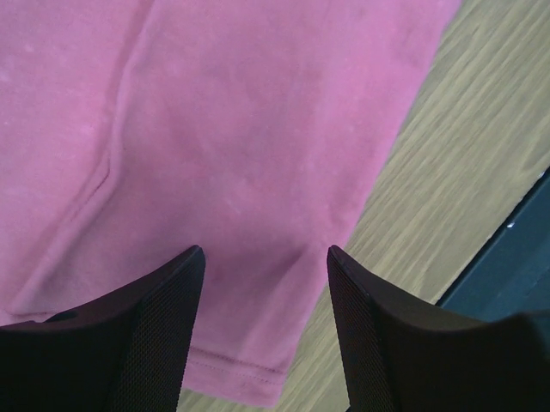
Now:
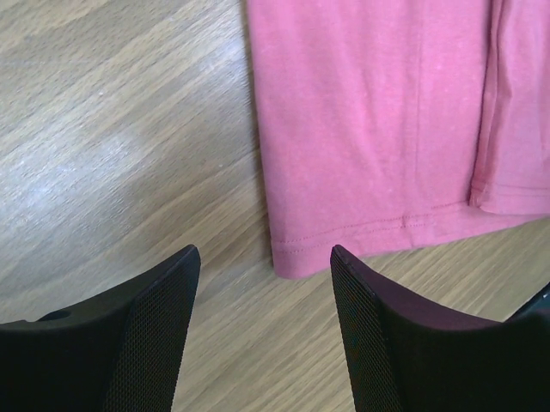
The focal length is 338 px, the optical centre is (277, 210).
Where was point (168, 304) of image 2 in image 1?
on the gripper
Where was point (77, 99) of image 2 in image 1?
out of view
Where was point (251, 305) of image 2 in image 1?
hidden
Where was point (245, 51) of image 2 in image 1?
out of view
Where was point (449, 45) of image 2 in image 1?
out of view
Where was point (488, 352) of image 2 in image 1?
on the gripper
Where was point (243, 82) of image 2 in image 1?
out of view
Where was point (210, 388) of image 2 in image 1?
out of view
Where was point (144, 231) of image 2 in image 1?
out of view
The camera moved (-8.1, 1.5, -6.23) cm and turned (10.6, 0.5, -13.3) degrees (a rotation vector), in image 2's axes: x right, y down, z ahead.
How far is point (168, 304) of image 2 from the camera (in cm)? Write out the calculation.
In image 1: it moves with the camera, so can't triangulate
Depth ≈ 10.6 cm
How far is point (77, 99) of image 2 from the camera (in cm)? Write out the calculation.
In image 1: out of view, so can't triangulate
Depth ≈ 15.4 cm
